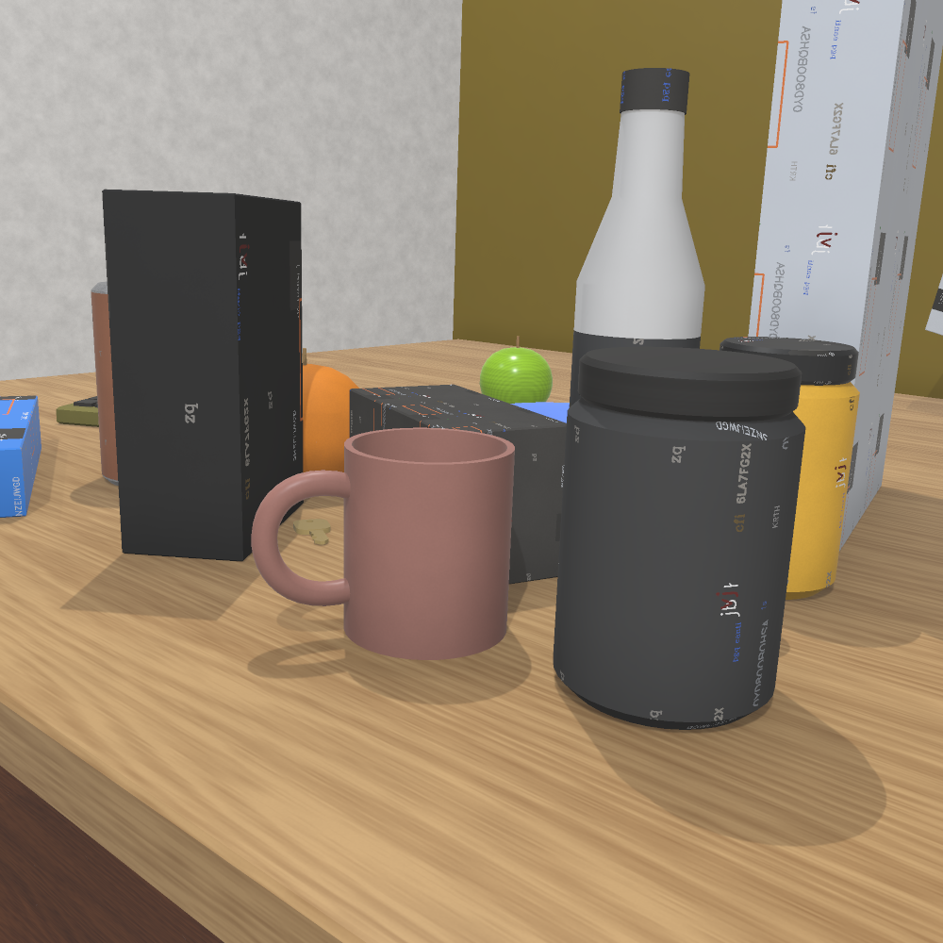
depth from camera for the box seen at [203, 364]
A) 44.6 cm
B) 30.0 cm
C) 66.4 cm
A
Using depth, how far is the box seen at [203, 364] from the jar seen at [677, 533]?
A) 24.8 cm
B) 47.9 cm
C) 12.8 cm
A
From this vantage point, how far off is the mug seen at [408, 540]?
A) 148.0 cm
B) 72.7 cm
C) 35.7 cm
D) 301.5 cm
C
